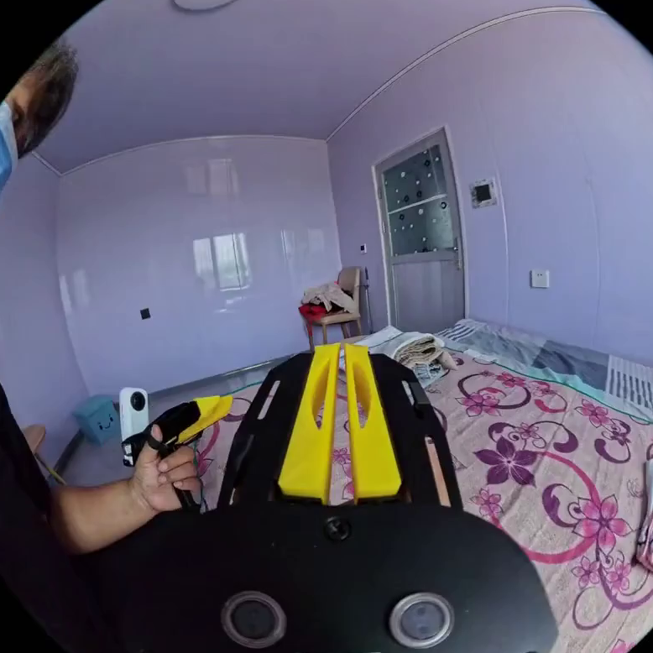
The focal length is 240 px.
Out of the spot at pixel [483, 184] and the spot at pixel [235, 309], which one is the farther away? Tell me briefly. The spot at pixel [235, 309] is more distant.
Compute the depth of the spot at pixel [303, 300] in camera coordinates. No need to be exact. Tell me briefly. Approximately 2.7 m.
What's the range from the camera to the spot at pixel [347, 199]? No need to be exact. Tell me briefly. 2.5 m or so.
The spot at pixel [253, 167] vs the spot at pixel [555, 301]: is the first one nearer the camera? No.
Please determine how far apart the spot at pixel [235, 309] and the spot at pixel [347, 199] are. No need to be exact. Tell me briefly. The distance is about 1.7 m.
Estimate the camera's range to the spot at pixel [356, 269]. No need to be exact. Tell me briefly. I'd estimate 2.5 m.
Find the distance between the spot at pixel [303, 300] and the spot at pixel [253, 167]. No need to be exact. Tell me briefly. Around 1.6 m, point to point.
